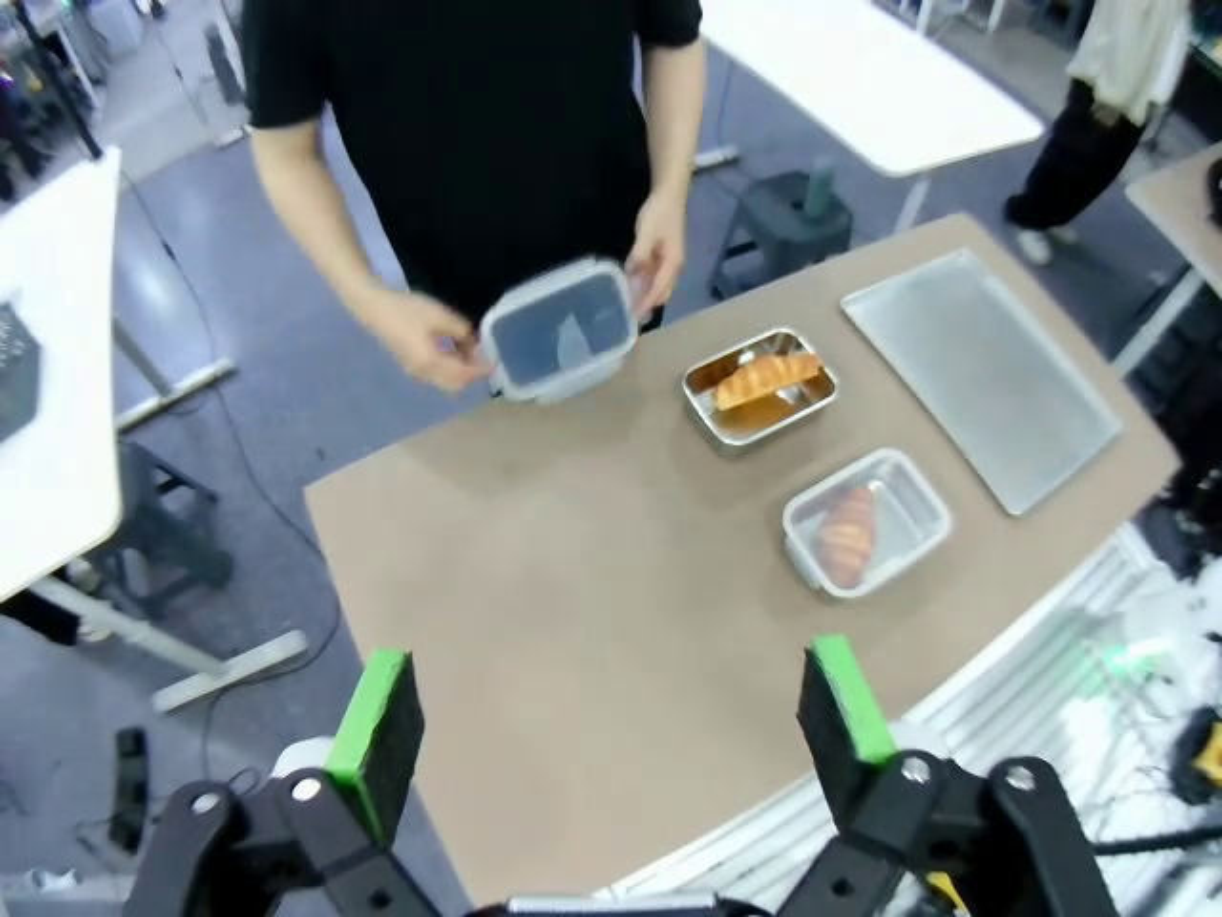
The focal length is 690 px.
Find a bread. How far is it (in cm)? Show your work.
Location: (770, 373)
Endpoints: (715, 395), (814, 355)
Apparent size = sqrt((814 - 715)^2 + (395 - 355)^2) = 107 px
True size ≈ 14.1 cm
Depth = focal length * true size / apparent size = 690 * 14.1 / 107 = 90.9 cm
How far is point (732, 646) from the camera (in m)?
0.754
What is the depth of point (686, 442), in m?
0.877
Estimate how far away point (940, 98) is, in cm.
129.7
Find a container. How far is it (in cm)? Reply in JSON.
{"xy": [913, 524], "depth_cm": 81.0}
